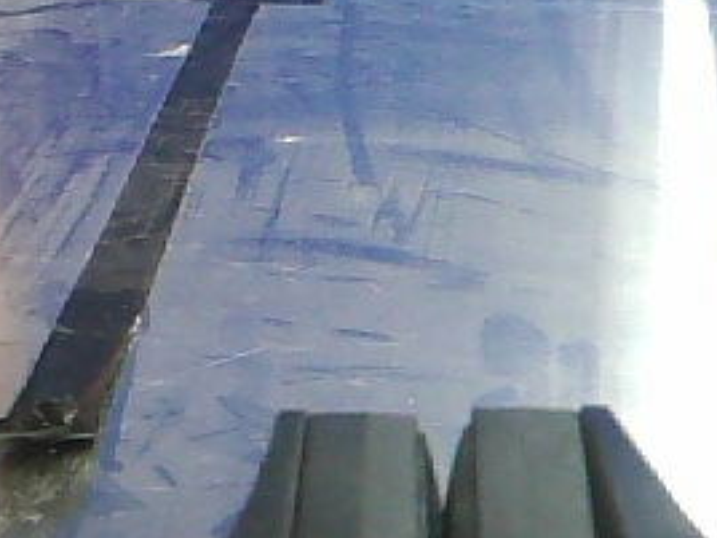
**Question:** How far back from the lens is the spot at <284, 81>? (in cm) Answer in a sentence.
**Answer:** In camera coordinates, the spot at <284, 81> has a depth of 40.3 cm.

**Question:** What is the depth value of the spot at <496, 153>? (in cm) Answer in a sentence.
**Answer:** Measured from the camera, the spot at <496, 153> is 36.2 cm away.

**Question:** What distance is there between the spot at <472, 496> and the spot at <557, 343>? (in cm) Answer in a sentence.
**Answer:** Going straight from the spot at <472, 496> to the spot at <557, 343> covers 18.5 cm.

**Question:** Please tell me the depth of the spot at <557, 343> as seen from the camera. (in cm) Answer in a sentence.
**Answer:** The distance from the camera to the spot at <557, 343> is 28.3 cm.

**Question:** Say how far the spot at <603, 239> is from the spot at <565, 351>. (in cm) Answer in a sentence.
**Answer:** From the spot at <603, 239> to the spot at <565, 351> it is 5.0 cm.

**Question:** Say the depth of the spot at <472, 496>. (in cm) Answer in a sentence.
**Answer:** Along the camera's viewing axis, the spot at <472, 496> is 10.2 cm out.

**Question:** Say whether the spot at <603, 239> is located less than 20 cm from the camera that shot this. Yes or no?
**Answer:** No

